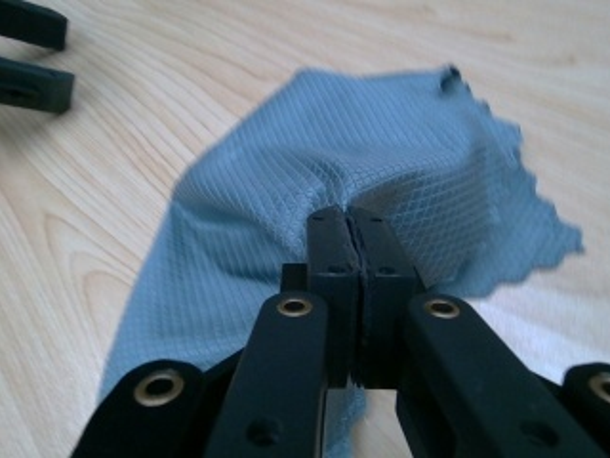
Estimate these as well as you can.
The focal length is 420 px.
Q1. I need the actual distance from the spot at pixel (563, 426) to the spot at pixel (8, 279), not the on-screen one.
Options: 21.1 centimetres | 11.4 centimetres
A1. 21.1 centimetres

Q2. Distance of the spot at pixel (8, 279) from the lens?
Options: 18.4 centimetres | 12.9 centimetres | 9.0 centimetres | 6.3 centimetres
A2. 18.4 centimetres

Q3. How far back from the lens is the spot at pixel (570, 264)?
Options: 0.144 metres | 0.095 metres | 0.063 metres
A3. 0.144 metres

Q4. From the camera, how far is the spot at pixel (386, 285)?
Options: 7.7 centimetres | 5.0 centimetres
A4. 7.7 centimetres

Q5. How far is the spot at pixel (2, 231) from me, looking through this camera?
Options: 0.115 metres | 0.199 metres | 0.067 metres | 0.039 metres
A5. 0.199 metres

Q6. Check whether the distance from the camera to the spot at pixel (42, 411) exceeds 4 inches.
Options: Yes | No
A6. Yes

